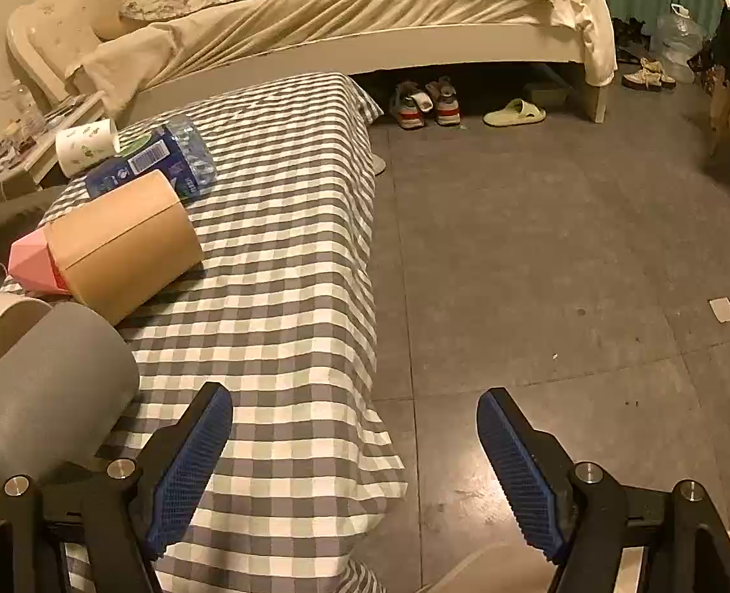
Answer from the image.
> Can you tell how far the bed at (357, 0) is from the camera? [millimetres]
944 millimetres
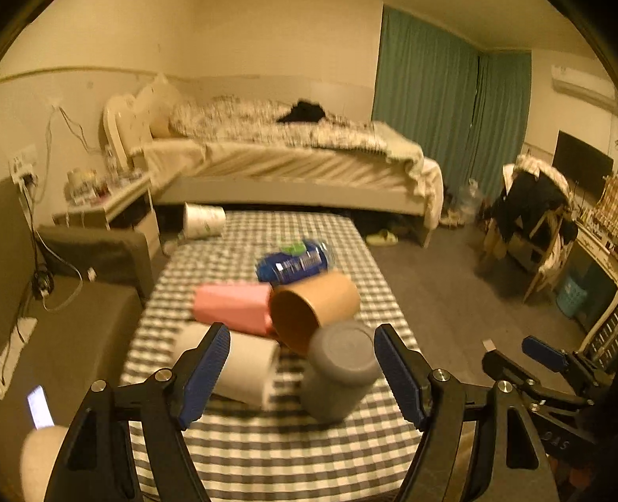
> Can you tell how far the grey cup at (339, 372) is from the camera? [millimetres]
165 millimetres
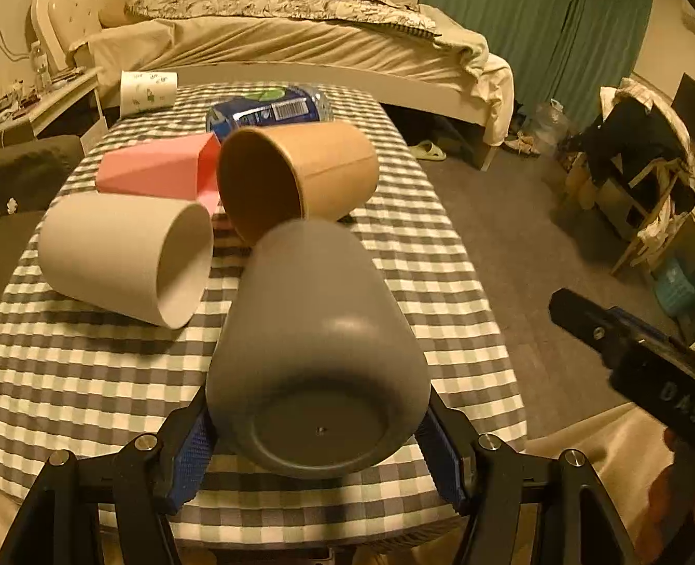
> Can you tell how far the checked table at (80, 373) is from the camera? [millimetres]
133 millimetres
